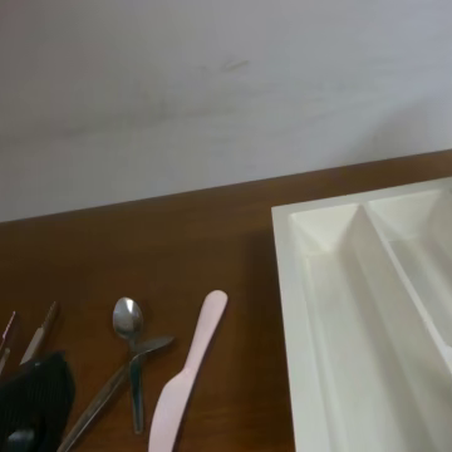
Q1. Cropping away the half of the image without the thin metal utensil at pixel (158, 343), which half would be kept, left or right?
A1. Left.

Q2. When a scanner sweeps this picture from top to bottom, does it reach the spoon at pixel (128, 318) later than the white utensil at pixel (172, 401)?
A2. No.

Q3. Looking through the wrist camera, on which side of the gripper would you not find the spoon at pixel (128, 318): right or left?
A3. Right.

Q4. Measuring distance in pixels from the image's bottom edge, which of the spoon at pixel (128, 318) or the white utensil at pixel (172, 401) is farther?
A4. The spoon.

